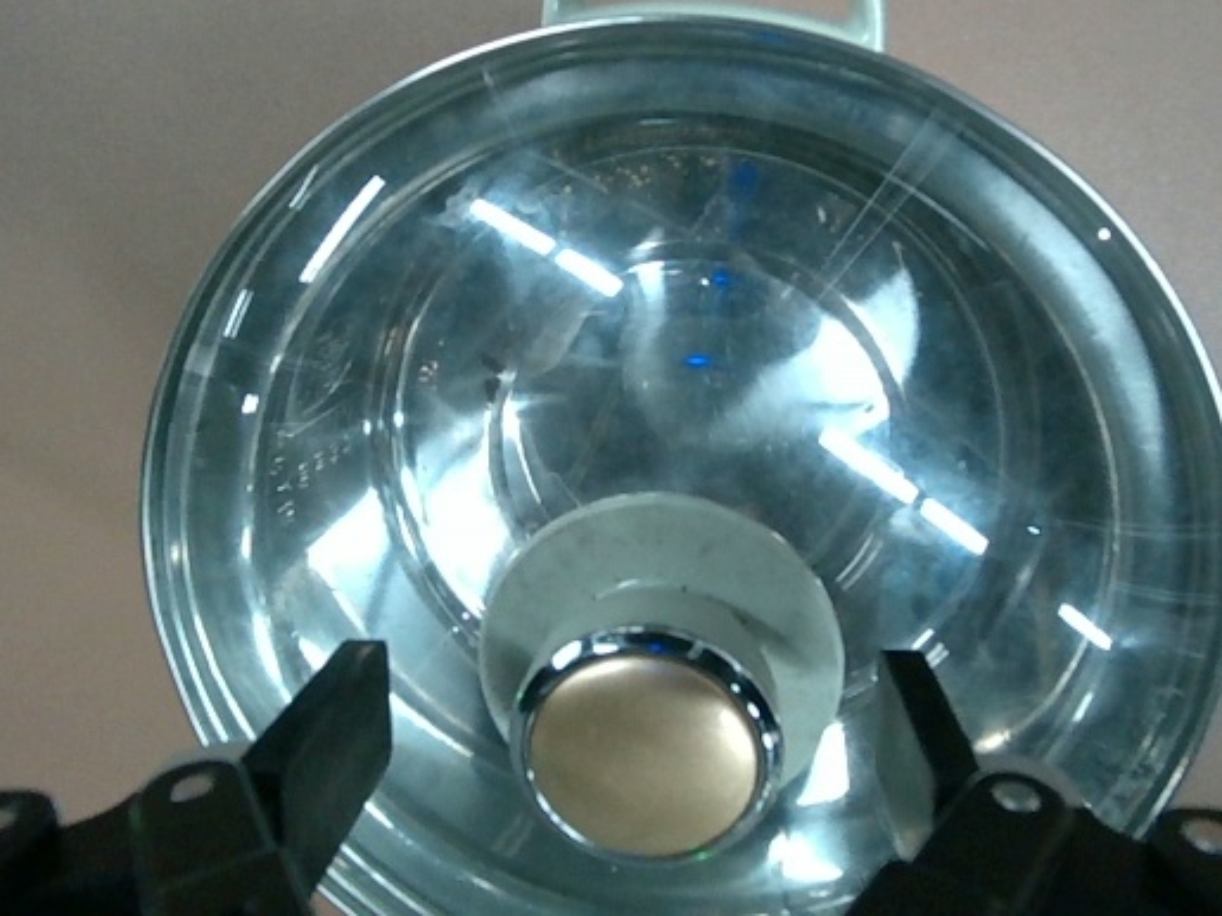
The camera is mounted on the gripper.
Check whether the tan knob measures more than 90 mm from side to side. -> No.
